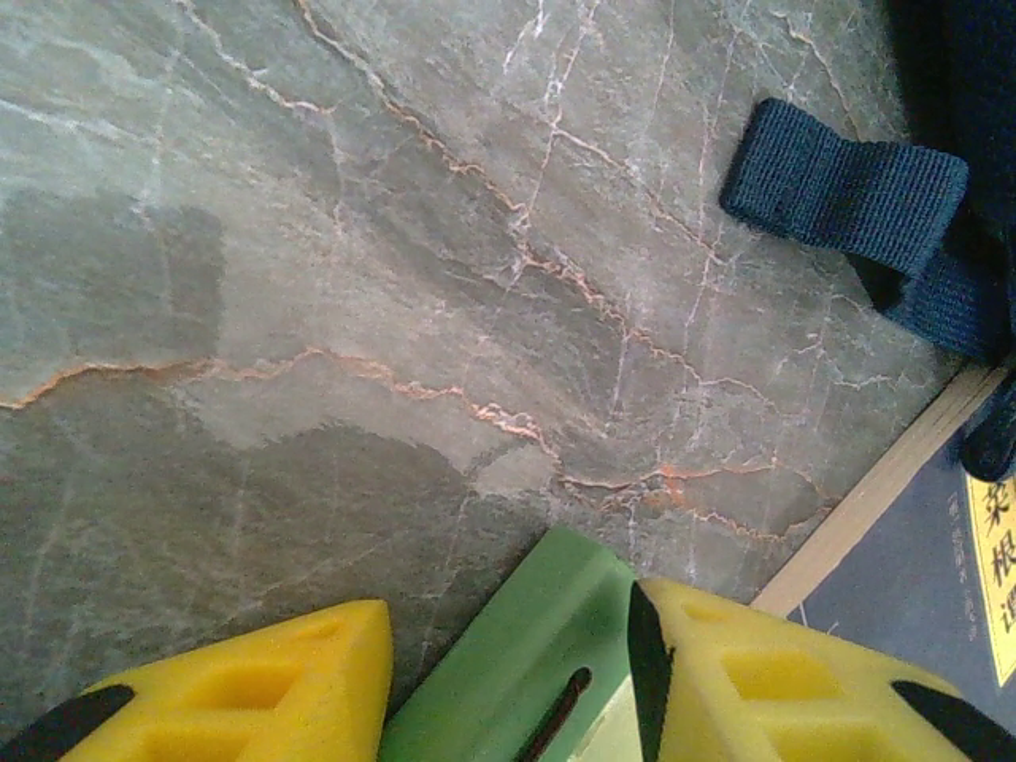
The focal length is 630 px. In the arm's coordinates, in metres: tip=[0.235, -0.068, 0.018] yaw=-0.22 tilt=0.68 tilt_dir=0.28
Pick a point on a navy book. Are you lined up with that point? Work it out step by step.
Navy book: pixel (905, 589)
Going straight down, the gripper lands at: (508, 613)
Offset right in the picture ~ 0.128 m
Offset up in the picture ~ -0.034 m (measured parallel to the ground, though from here the point appears above the landing spot)
Picture right, in the arm's axes = (cos(yaw), sin(yaw)) = (cos(-0.22), sin(-0.22)) = (0.976, -0.218)
Picture up, in the arm's axes = (-sin(yaw), cos(yaw)) = (0.218, 0.976)
Move = offset right * picture right + offset up * picture up = 0.128 * (0.976, -0.218) + (-0.034) * (0.218, 0.976) = (0.118, -0.061) m
New position = tip + move = (0.235, -0.068) + (0.118, -0.061) = (0.353, -0.129) m
Distance to move = sqrt(0.118**2 + (-0.061)**2) = 0.133 m
Lined up (within 0.02 m)? 0.133 >= 0.02, so no
